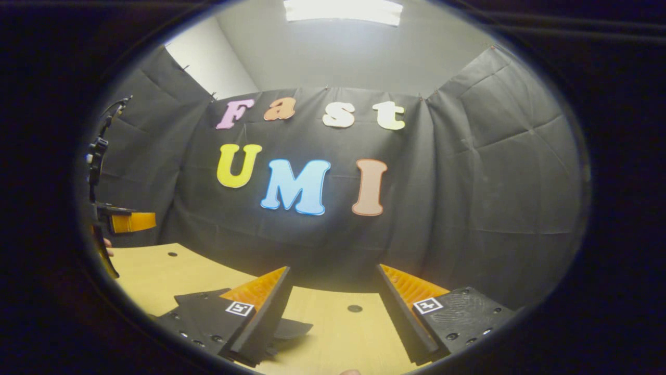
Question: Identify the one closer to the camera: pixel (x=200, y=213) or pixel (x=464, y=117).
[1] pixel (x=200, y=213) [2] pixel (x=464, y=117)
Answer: 2

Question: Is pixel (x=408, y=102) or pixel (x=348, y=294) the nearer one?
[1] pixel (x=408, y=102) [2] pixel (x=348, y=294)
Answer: 2

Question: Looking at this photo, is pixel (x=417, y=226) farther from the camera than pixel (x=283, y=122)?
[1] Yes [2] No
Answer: 2

